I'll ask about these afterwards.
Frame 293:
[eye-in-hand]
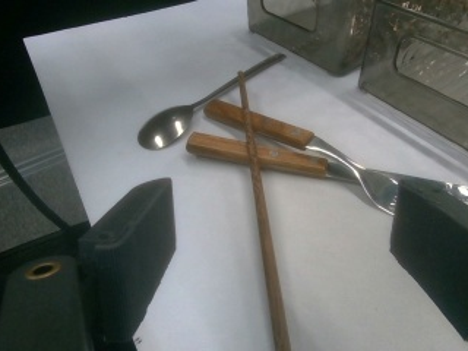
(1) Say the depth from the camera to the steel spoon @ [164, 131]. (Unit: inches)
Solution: It's about 10.0 in away.
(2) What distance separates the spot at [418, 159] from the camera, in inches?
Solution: 8.6 in, roughly.
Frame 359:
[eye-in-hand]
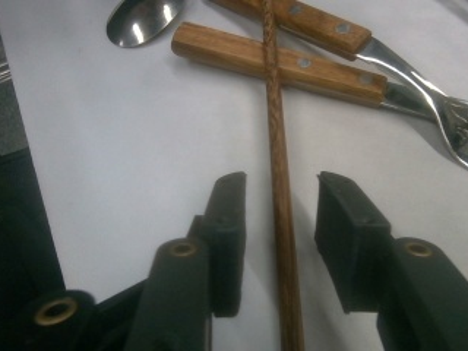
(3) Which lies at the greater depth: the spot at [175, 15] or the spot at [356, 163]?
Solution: Looks like the spot at [175, 15].
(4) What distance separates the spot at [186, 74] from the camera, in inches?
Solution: Somewhere near 6.1 in.
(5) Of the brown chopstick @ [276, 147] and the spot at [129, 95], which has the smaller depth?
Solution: Closer: the brown chopstick @ [276, 147]
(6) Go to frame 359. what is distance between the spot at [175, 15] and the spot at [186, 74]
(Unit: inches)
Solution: Around 1.7 in, point to point.
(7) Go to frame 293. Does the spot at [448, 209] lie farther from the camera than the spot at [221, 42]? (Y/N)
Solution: N
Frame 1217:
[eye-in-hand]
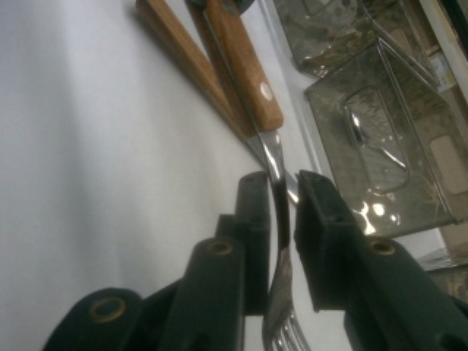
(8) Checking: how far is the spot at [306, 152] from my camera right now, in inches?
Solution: Around 10.1 in.
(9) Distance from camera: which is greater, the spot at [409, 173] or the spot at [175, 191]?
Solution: The spot at [409, 173], I'd say.
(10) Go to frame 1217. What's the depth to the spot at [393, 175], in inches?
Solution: The depth is 9.0 in.
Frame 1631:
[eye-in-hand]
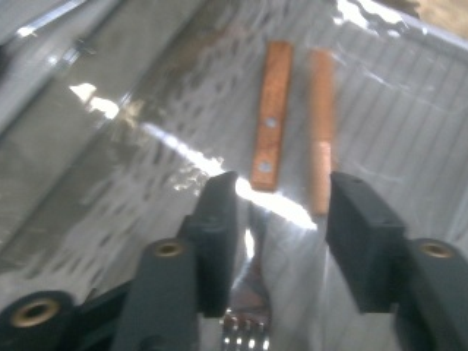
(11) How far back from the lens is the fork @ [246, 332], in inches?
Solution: Its depth is about 6.1 in.
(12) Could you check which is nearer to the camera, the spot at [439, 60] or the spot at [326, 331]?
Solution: The closer one is the spot at [326, 331].
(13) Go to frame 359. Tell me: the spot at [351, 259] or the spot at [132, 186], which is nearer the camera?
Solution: It looks like the spot at [351, 259] is nearer.
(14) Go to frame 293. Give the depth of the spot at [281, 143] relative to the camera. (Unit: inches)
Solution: Roughly 9.2 in from the viewpoint.
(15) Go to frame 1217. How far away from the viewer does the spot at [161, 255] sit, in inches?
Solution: About 5.5 in.
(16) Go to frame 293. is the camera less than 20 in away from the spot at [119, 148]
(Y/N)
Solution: Y
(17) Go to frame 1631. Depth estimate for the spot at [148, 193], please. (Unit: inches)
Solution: The spot at [148, 193] sits about 6.6 in away.
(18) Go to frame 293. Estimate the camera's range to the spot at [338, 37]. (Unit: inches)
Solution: 10.8 in, roughly.
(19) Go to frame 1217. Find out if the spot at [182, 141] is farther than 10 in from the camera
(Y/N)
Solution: N
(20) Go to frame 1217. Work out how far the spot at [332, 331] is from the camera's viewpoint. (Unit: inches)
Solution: 7.8 in or so.
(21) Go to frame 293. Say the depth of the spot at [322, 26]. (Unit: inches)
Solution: About 11.1 in.
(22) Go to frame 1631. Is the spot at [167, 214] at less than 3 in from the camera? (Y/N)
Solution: N
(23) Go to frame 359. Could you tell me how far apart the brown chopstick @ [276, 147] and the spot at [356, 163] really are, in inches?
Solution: Approximately 1.3 in.
